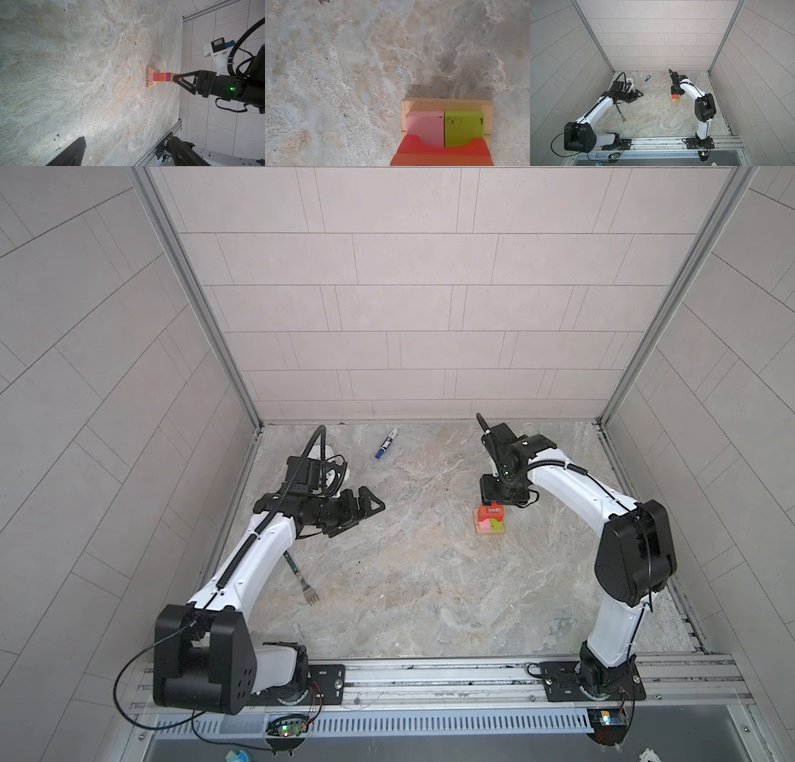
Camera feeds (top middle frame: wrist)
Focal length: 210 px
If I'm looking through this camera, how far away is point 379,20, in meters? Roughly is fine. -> Around 0.19 meters.
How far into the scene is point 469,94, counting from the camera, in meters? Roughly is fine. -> Maybe 0.18 meters.
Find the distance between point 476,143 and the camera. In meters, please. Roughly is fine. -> I'd estimate 0.14 meters.
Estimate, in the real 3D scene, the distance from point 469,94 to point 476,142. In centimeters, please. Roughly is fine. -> Best guess: 5 centimeters.
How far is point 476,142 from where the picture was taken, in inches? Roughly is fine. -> Roughly 6 inches from the viewpoint.
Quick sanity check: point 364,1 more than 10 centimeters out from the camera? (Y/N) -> Y
